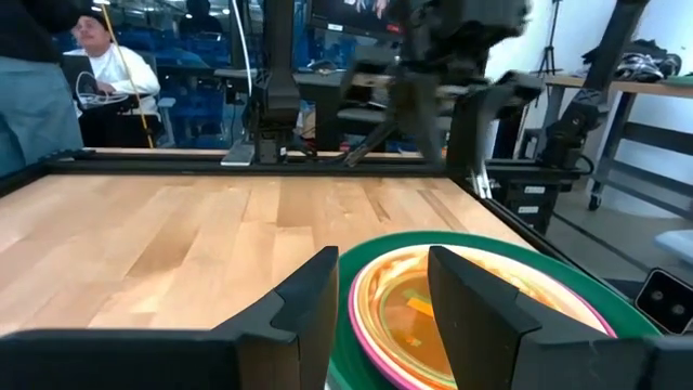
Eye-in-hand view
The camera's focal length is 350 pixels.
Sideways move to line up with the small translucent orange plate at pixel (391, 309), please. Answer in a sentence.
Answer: Measured sideways from the fingers, the position of the small translucent orange plate at pixel (391, 309) is 22 millimeters to the right.
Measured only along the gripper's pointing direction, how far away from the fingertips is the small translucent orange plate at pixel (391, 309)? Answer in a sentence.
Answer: The forward distance from the fingertips along the approach axis to the small translucent orange plate at pixel (391, 309) is 132 millimeters.
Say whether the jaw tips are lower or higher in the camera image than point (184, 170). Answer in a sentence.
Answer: In the camera image, the jaw tips appear lower than point (184, 170).
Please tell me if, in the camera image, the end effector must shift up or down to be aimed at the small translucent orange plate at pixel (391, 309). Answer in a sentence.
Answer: In the wrist camera frame, the gripper points at the small translucent orange plate at pixel (391, 309) by going down.
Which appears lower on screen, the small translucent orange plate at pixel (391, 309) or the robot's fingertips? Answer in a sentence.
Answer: The small translucent orange plate at pixel (391, 309) is lower in the picture.
